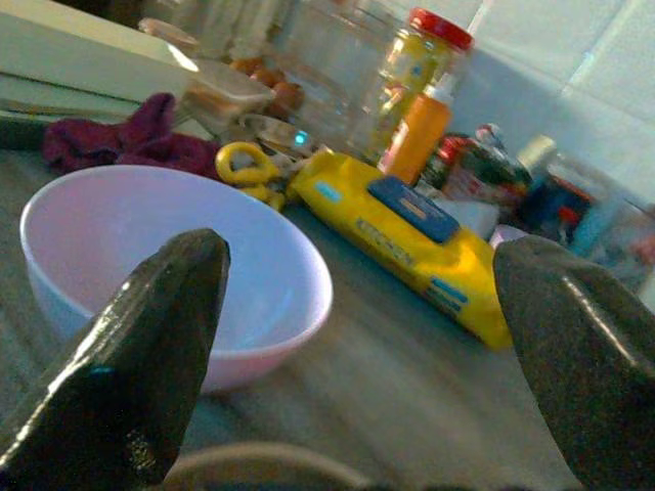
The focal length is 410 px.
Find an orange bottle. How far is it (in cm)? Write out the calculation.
Pixel: (426, 120)
Endpoints: (404, 116), (440, 136)
Size in pixels = √((440 − 404)² + (136 − 116)²) = 41 px
Actual size ≈ 4.9 cm
Distance = focal length × actual size / size in pixels = 410 × 4.9 / 41 = 49.0 cm
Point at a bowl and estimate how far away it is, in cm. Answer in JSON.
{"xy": [96, 220], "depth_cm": 21.4}
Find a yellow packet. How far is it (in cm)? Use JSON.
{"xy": [451, 271], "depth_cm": 32.5}
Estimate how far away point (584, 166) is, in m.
0.542
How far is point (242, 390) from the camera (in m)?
0.202
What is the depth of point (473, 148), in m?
0.508
